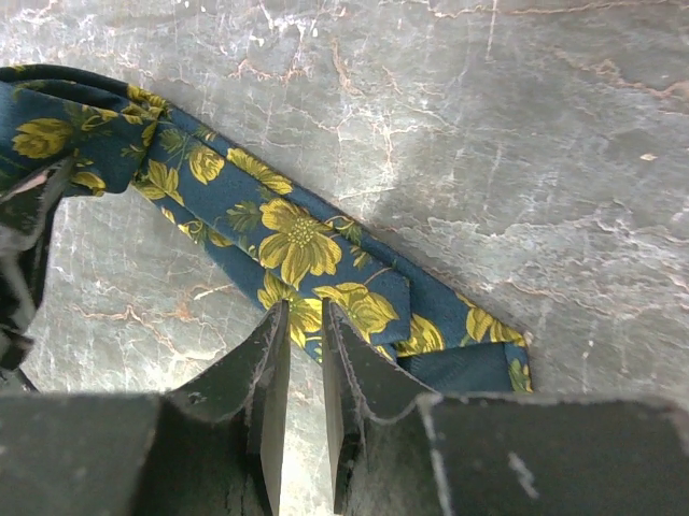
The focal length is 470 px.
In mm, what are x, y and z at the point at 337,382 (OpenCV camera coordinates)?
(-1, 23, 86)

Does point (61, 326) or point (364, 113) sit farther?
point (61, 326)

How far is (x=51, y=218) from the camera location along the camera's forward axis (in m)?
0.22

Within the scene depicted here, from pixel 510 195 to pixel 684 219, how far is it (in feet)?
0.18

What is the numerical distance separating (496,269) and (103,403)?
17.2 centimetres

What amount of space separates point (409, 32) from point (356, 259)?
0.10 metres

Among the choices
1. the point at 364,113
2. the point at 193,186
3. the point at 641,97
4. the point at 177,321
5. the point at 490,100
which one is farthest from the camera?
the point at 177,321

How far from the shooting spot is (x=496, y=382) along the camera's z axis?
0.587 feet

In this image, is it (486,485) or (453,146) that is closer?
(486,485)

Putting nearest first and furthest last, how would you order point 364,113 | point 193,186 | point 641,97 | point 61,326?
1. point 641,97
2. point 364,113
3. point 193,186
4. point 61,326

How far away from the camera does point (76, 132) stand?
204mm

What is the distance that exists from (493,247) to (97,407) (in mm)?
172

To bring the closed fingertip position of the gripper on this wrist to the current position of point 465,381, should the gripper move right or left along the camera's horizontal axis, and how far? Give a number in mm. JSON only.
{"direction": "right", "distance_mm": 59}

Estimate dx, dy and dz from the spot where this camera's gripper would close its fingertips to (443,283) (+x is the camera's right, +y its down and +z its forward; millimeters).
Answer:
(53, -7, 44)

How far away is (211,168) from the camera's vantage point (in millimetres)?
234

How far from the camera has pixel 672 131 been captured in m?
0.16

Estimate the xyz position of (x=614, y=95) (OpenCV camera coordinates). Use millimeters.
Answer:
(93, -57, 168)

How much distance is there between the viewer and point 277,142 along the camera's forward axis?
230mm

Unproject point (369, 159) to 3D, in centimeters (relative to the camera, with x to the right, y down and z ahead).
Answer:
(1.1, -4.4, 20.8)

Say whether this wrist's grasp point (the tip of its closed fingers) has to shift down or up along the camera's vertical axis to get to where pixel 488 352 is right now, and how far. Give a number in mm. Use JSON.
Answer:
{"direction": "down", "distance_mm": 19}

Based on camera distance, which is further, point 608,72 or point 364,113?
point 364,113

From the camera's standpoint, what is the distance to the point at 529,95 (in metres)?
0.18

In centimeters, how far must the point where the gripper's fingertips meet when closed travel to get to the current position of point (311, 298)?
5.4

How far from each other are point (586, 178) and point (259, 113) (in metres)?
0.15

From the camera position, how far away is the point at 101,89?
0.23m

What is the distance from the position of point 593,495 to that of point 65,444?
36mm

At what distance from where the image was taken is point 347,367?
9.3 cm
